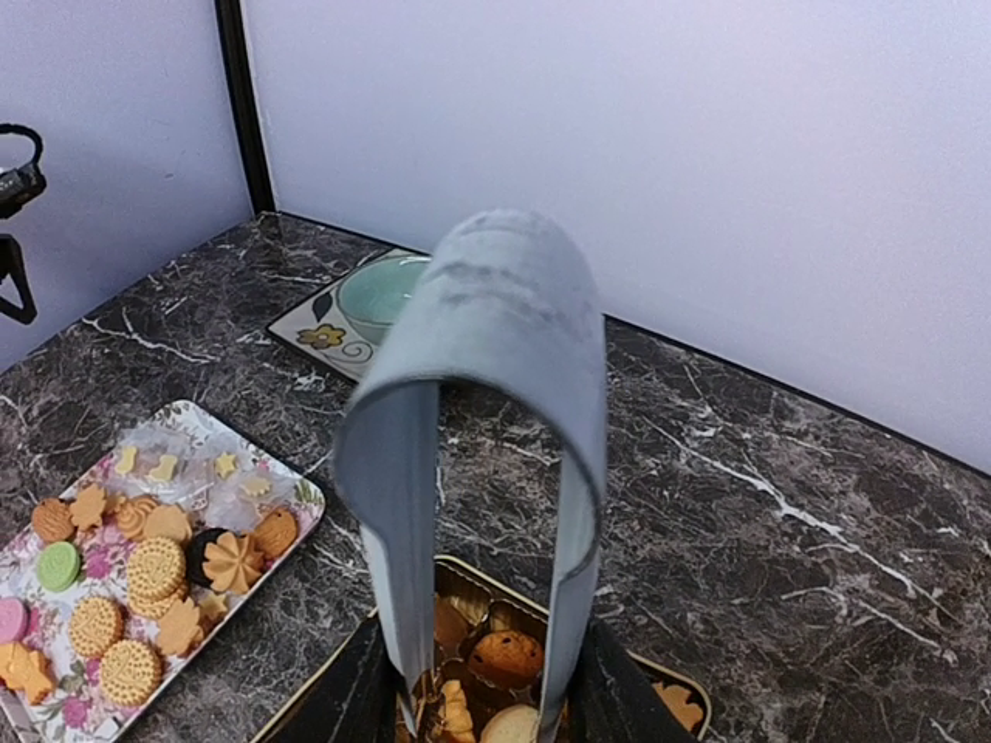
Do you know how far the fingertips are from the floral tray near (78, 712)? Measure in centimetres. 34.7 centimetres.
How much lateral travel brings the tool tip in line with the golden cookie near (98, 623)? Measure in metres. Just about 0.266 metres left.
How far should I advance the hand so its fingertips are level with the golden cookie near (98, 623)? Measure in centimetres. 10.8 centimetres along the approach axis.
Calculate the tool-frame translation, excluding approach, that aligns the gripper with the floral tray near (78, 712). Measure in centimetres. It's 26.8 centimetres left and 21.6 centimetres down in the gripper's frame.
